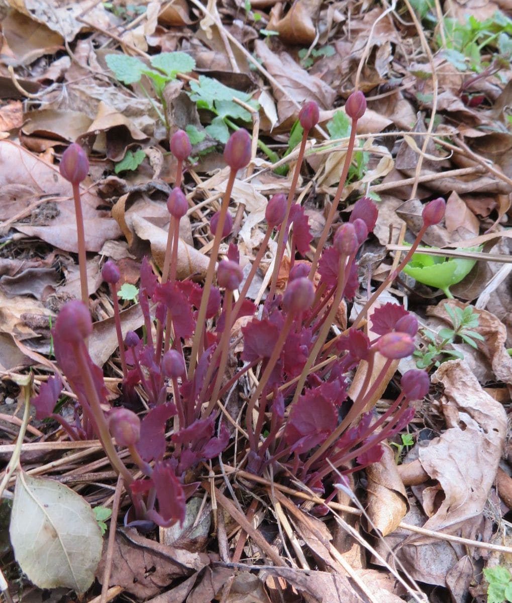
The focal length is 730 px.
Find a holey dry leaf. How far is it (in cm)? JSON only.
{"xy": [54, 534], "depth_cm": 22.3}
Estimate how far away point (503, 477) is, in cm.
27.6
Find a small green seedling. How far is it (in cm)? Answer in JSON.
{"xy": [154, 72], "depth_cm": 35.3}
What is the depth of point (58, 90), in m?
0.391
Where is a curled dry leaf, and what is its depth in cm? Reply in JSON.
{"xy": [464, 446], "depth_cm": 27.4}
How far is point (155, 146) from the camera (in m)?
0.363
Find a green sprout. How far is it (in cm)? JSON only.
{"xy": [440, 269], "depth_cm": 30.9}
